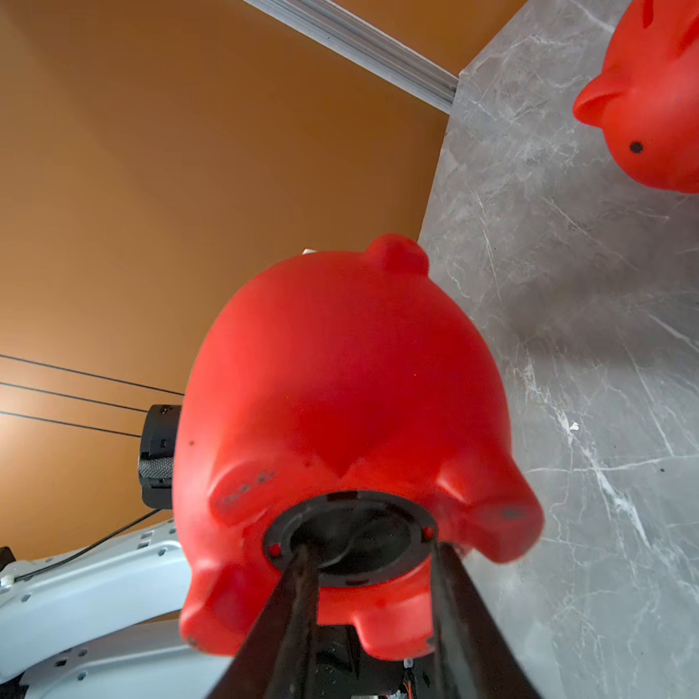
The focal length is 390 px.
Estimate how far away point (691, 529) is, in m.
0.22
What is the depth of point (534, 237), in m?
0.40
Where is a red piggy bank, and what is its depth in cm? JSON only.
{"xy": [345, 430], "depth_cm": 8.0}
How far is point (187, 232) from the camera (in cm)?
61.7
